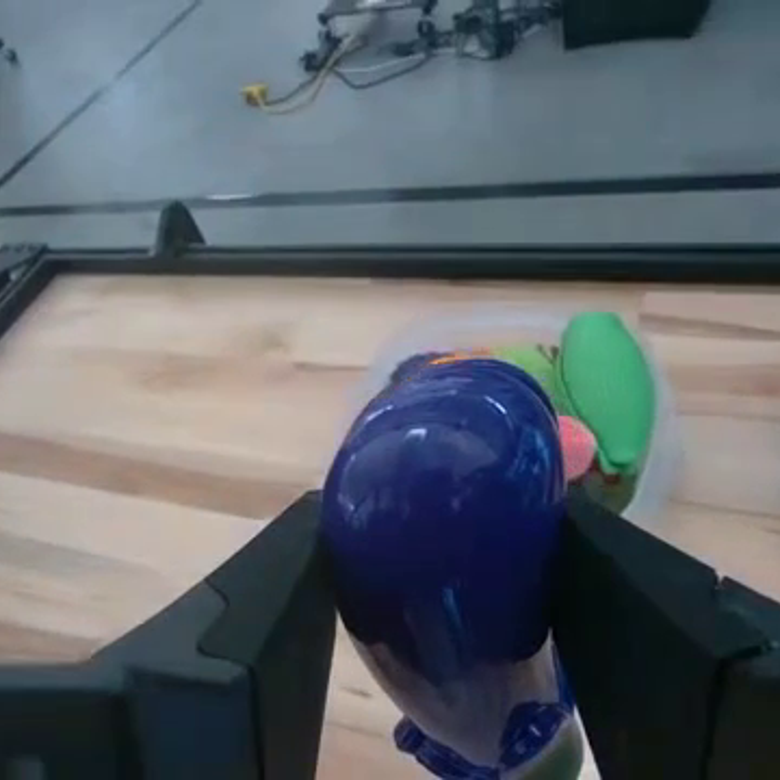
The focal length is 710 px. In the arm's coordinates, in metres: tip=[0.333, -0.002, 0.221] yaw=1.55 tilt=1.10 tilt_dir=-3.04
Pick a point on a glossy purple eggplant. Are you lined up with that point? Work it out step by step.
Glossy purple eggplant: pixel (449, 549)
Spot straight below the gripper: (439, 514)
Gap right in the picture ≈ 0.002 m
Gap up in the picture ≈ -0.016 m
Picture right, in the arm's axes = (cos(yaw), sin(yaw)) = (cos(1.55), sin(1.55)) = (0.021, 1.000)
Picture up, in the arm's axes = (-sin(yaw), cos(yaw)) = (-1.000, 0.021)
Move = gap right × picture right + gap up × picture up = 0.002 × (0.021, 1.000) + (-0.016) × (-1.000, 0.021) = (0.016, 0.002) m
Goal = tip + move = (0.333, -0.002) + (0.016, 0.002) = (0.349, 0.000) m
Length of the move = √(0.016² + 0.002²) = 0.016 m
Lined up (within 0.02 m)? 0.016 < 0.02, so yes
